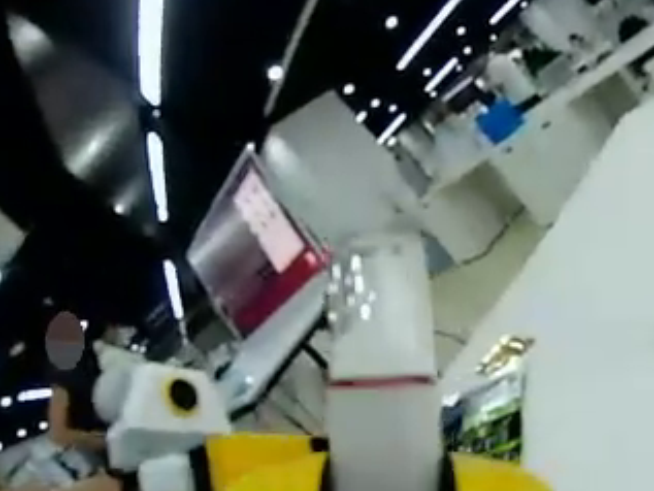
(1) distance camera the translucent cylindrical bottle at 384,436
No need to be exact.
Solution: 0.10 m.
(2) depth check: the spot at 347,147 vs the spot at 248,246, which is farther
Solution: The spot at 347,147.
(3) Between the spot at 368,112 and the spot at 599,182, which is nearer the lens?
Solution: The spot at 599,182.
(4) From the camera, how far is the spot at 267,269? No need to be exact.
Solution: 0.71 m.
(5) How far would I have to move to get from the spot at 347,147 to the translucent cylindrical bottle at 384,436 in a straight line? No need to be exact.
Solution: 4.78 m.
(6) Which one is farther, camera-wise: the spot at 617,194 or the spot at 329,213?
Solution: The spot at 329,213.
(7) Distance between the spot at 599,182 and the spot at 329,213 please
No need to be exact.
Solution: 3.96 m.
